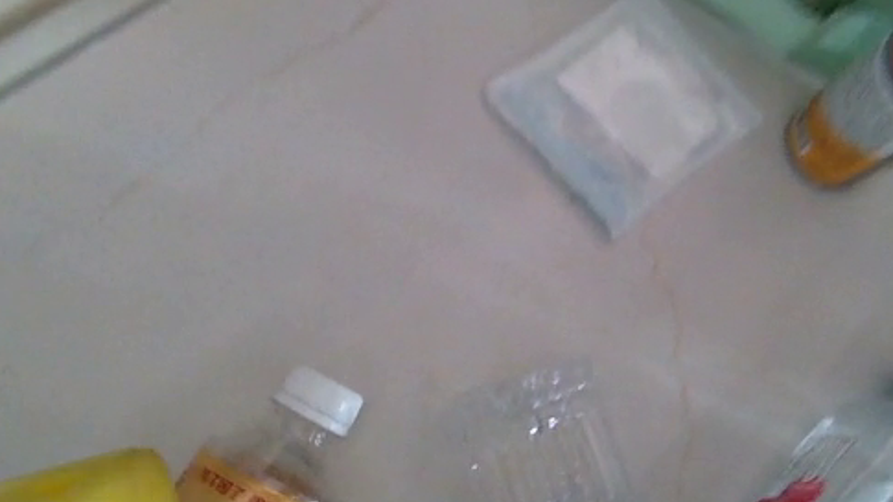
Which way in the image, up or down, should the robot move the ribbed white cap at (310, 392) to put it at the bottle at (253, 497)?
down

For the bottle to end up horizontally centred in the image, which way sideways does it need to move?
right

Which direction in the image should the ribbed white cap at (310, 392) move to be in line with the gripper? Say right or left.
right

